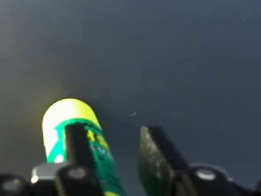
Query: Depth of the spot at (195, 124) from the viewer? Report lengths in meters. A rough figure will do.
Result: 0.28 meters
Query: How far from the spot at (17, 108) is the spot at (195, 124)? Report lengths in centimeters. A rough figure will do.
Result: 10 centimeters
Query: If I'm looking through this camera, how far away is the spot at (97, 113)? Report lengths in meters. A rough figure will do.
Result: 0.26 meters
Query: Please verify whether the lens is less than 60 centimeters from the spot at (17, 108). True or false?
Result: true
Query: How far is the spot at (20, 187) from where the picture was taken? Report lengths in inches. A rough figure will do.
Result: 5 inches
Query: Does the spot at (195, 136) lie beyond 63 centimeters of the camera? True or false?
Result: false
